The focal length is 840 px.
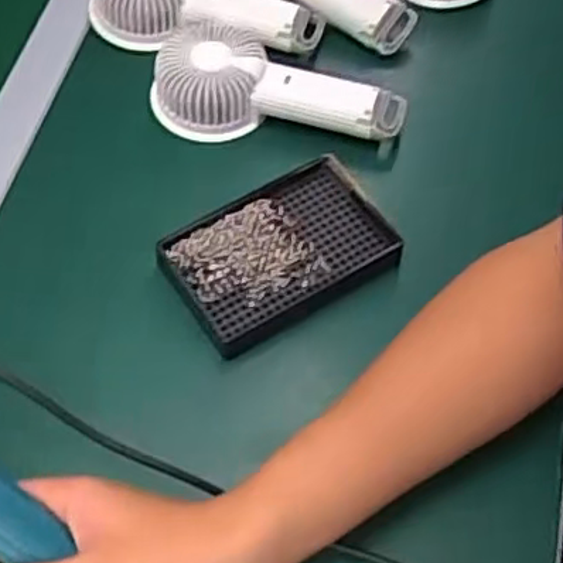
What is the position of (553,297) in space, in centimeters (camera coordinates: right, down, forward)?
(13.9, 0.9, 44.0)

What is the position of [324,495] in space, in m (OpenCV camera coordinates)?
(0.021, 0.106, 0.411)

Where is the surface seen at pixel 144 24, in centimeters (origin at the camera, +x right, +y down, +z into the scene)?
(-10.6, -19.8, 66.1)

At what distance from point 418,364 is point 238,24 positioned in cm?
33.5

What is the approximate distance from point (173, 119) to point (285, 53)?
0.342 ft

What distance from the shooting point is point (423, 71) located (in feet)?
2.306

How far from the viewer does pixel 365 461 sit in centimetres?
42.2

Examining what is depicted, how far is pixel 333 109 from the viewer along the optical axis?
60.5 cm

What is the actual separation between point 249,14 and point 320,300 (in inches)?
9.88

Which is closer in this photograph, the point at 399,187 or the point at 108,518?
the point at 108,518

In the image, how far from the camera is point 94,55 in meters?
0.654

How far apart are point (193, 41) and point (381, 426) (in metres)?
0.339

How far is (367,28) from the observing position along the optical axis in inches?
26.05

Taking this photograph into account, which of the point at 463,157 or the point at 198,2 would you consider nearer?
the point at 198,2

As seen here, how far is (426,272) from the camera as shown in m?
0.829

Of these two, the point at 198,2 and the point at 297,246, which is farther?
the point at 198,2

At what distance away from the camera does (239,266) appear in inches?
21.46

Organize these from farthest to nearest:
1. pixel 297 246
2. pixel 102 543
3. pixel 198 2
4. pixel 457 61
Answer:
pixel 457 61 > pixel 198 2 > pixel 297 246 > pixel 102 543

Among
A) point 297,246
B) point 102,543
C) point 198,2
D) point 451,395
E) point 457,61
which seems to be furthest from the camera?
point 457,61

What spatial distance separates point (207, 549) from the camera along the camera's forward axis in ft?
1.277

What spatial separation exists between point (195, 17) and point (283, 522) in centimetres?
40.4

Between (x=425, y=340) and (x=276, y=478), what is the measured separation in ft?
0.349

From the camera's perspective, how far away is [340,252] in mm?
551
